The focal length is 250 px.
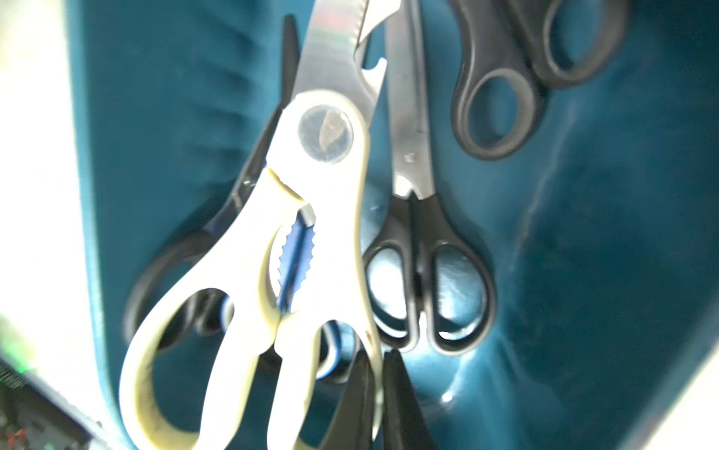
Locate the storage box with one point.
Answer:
(622, 253)

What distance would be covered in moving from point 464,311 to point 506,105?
0.293 ft

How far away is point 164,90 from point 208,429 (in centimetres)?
11.2

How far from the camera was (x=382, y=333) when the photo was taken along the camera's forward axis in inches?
5.36

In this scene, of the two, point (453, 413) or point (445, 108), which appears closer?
point (445, 108)

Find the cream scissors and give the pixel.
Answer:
(323, 128)

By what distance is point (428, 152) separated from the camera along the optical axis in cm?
11.4

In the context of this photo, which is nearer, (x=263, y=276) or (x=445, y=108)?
(x=263, y=276)

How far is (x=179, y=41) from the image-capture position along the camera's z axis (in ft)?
0.30

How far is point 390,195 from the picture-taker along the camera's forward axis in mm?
122

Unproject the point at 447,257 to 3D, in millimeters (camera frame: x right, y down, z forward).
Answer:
(41, 16, 122)

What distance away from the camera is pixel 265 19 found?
0.361 ft

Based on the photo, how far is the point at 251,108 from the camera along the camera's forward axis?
0.400ft

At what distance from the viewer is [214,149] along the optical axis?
115 millimetres

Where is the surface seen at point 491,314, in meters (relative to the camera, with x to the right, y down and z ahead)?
(0.061, 0.041, 0.121)

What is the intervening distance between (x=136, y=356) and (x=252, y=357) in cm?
3.8

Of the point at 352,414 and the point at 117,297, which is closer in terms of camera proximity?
the point at 352,414

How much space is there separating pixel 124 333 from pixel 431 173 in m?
0.14

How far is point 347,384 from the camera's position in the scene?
0.08 meters
